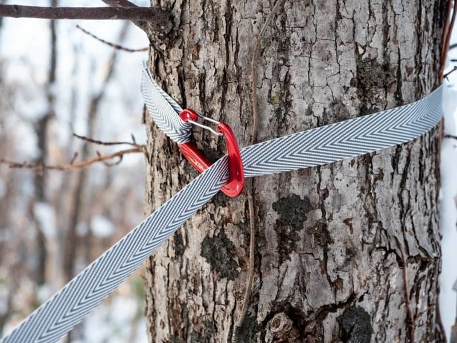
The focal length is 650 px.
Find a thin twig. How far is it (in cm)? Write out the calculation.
Position in the image: (112, 44)
Endpoints: (76, 27), (146, 51)
Span in pixels = √((146 − 76)² + (51 − 27)²) = 74 px
Physical span ≈ 8.3 cm
Distance from the camera = focal length × physical span ÷ span in pixels = 650 × 8.3 ÷ 74 = 72.9 cm
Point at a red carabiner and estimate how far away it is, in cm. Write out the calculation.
Position in the image: (206, 163)
Endpoints: (181, 111), (241, 191)
Span in pixels = √((241 − 181)² + (191 − 111)²) = 100 px
Physical span ≈ 8.3 cm
Distance from the camera = focal length × physical span ÷ span in pixels = 650 × 8.3 ÷ 100 = 54.0 cm
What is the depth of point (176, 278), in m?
0.579
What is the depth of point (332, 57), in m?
0.529
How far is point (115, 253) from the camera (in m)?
0.496
